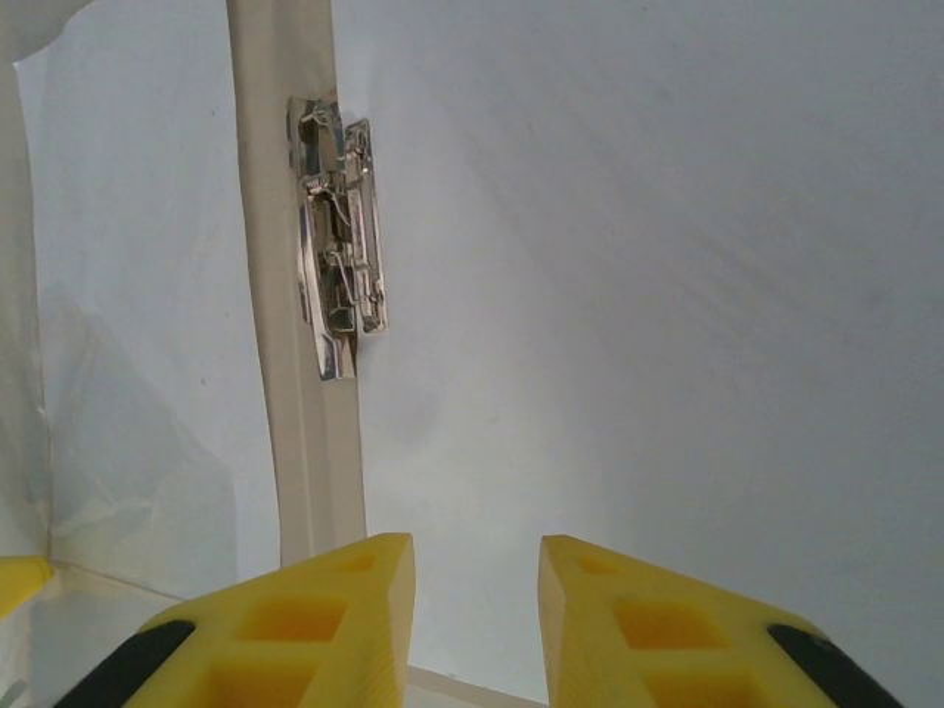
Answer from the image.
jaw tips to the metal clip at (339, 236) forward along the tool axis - 129 mm.
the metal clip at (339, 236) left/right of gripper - Left.
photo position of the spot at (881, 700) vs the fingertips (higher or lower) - Lower.
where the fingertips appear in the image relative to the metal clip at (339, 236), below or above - Below.
